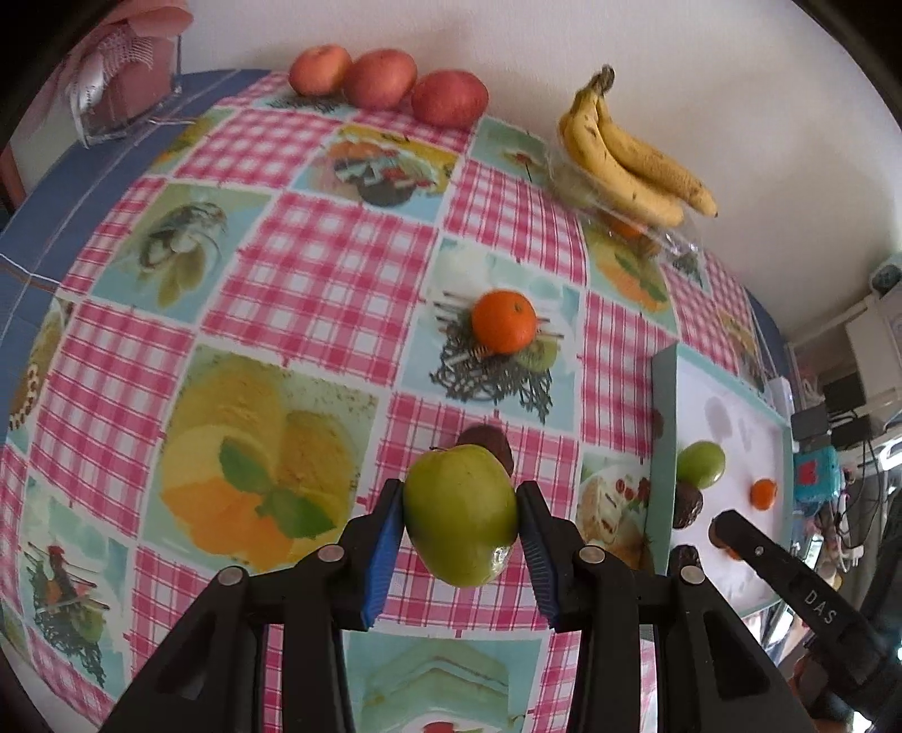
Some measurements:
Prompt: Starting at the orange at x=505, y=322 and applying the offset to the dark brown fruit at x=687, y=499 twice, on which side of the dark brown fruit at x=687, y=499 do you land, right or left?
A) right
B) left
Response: A

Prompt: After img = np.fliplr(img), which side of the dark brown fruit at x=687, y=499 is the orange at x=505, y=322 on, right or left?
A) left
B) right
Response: B

